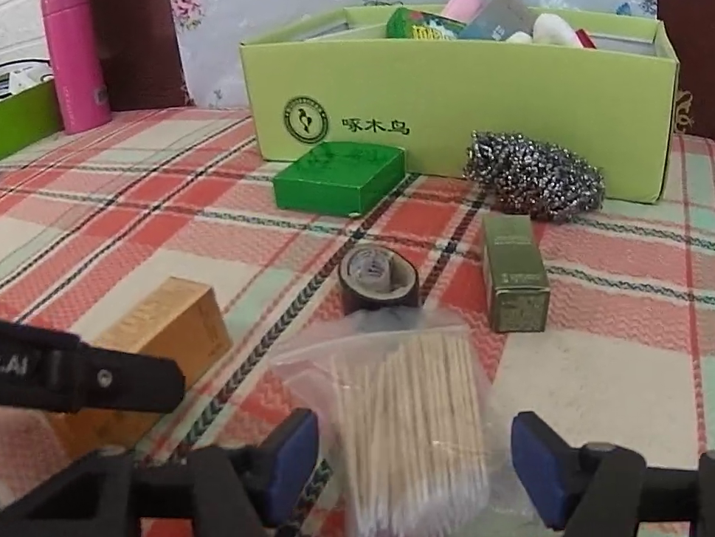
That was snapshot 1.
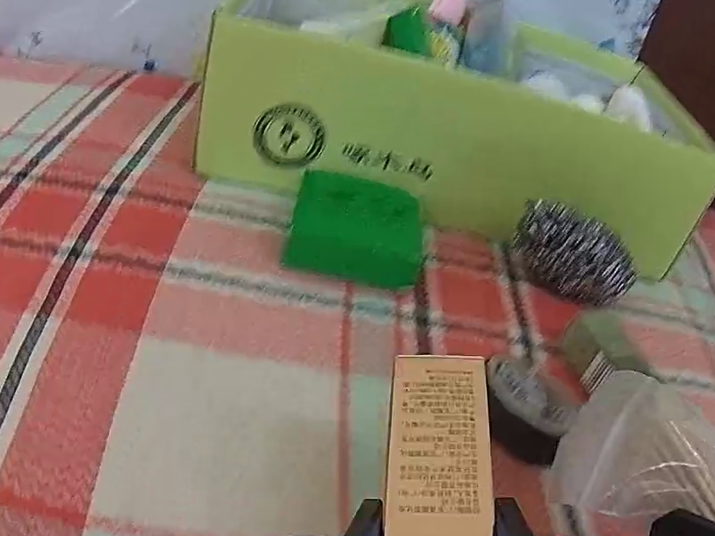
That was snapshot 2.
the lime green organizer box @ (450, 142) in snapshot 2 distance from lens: 312 mm
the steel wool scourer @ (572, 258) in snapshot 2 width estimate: 43 mm
